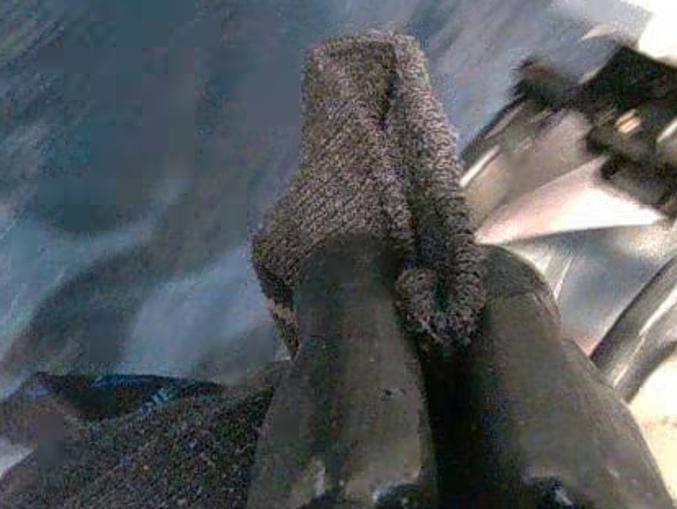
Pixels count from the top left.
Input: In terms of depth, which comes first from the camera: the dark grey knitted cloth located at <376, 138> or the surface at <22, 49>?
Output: dark grey knitted cloth located at <376, 138>
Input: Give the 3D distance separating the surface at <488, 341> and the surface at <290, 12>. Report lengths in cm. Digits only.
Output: 19.8
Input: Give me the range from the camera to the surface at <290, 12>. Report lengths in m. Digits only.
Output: 0.239
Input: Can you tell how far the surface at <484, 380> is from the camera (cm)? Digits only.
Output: 6.7
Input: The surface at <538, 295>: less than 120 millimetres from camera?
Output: yes
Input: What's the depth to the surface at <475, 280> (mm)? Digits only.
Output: 77
